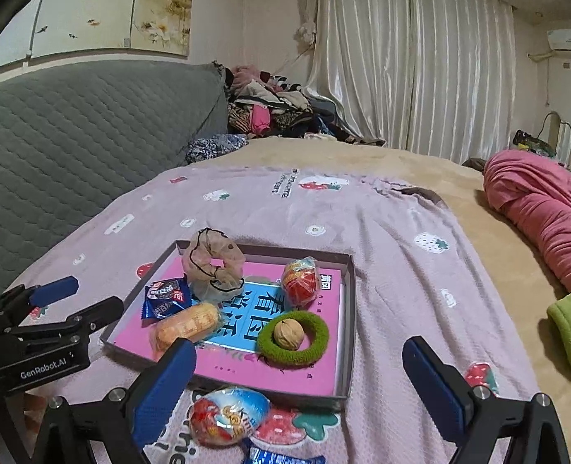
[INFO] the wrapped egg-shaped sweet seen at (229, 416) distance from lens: 16.0 cm
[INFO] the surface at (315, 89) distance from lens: 224.1 cm
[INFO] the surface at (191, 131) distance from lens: 121.3 cm
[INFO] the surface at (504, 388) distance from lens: 16.9 cm
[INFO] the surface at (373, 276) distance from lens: 36.0 cm
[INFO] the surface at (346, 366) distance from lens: 23.0 cm
